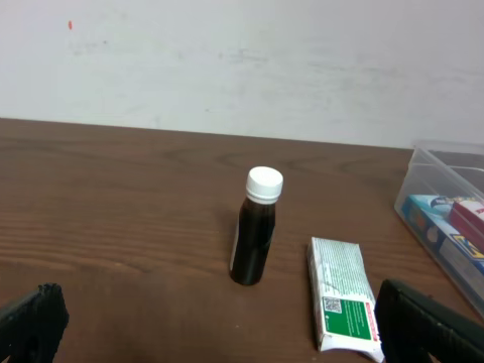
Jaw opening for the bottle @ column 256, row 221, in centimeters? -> 3.2
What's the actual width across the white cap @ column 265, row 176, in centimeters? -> 2.7
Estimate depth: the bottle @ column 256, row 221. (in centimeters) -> 28.1
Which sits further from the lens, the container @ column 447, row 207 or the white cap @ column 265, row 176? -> container
